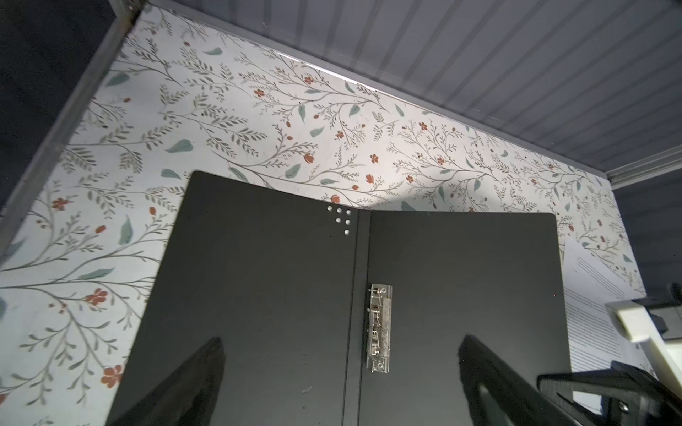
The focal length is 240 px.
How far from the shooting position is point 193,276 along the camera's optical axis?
0.282m

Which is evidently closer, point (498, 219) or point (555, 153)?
point (498, 219)

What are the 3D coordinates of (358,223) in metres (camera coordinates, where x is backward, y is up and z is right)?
(-0.364, -0.016, 0.026)

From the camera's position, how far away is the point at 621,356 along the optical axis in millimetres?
463

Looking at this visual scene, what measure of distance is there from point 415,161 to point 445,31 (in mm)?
209

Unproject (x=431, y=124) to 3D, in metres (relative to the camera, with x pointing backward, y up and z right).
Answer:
(-0.495, 0.170, 0.187)

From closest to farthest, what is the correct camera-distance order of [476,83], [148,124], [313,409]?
[313,409] → [148,124] → [476,83]

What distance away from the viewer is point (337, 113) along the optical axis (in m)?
0.426

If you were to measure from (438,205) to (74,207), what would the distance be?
50.4cm

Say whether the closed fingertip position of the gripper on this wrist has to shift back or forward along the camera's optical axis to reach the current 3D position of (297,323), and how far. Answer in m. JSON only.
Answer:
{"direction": "forward", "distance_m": 0.205}

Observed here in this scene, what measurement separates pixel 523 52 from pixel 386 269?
1.449 ft

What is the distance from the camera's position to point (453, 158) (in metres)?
0.487

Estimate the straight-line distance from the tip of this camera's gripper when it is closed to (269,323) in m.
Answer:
0.227

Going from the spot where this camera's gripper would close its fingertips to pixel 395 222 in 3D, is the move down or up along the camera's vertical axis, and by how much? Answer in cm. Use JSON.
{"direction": "up", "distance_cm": 3.7}

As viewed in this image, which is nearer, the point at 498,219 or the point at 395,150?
the point at 498,219

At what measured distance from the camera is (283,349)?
0.939 ft

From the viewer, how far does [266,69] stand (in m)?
0.405

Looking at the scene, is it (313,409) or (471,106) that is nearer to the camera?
(313,409)

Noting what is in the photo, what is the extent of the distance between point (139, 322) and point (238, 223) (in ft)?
0.457

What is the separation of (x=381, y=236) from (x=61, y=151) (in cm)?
40.4

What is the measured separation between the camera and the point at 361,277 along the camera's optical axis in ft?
1.104

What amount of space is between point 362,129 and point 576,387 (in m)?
0.420

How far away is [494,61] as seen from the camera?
17.60 inches

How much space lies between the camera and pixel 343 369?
0.973ft

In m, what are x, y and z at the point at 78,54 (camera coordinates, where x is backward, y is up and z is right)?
(-0.335, 0.208, -0.368)

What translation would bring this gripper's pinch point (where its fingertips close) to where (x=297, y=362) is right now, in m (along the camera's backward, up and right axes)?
(-0.192, -0.116, -0.051)

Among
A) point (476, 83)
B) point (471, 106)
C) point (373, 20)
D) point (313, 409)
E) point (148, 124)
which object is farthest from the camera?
point (471, 106)
